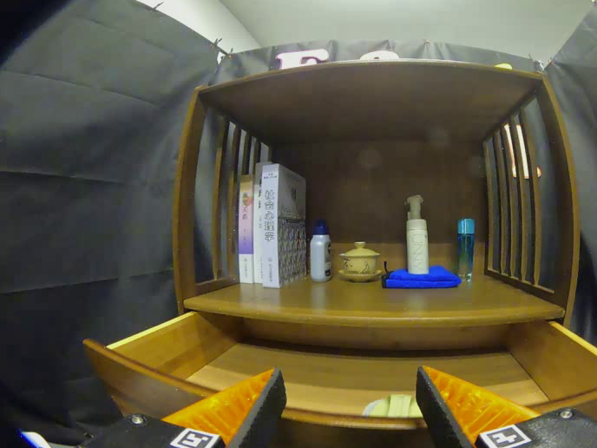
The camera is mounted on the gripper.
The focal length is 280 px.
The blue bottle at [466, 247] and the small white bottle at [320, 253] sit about 29.5 centimeters from each other.
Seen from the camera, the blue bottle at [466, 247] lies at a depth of 49.5 centimeters.
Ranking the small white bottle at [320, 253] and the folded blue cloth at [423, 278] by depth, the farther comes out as the small white bottle.
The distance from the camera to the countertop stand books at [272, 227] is 49.8 centimeters.
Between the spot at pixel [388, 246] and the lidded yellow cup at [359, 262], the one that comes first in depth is the lidded yellow cup at [359, 262].
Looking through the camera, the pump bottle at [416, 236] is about 53.4 centimeters away.
